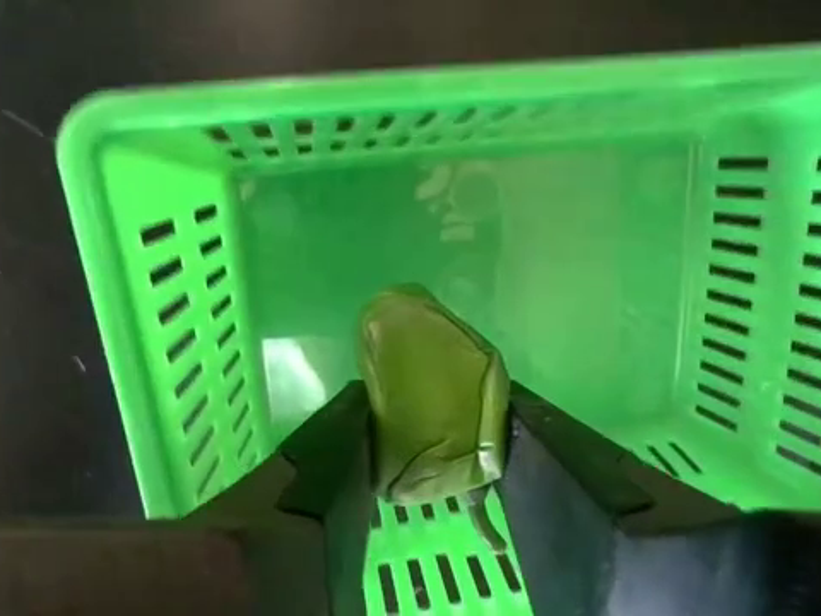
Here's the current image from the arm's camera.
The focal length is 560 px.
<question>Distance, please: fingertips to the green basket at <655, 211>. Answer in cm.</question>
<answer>The green basket at <655, 211> is 9.2 cm away.</answer>
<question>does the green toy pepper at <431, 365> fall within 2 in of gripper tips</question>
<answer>yes</answer>
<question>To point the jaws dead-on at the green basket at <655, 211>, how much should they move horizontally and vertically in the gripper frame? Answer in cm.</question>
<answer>Go 6.4 cm to the right and 2.9 cm up.</answer>
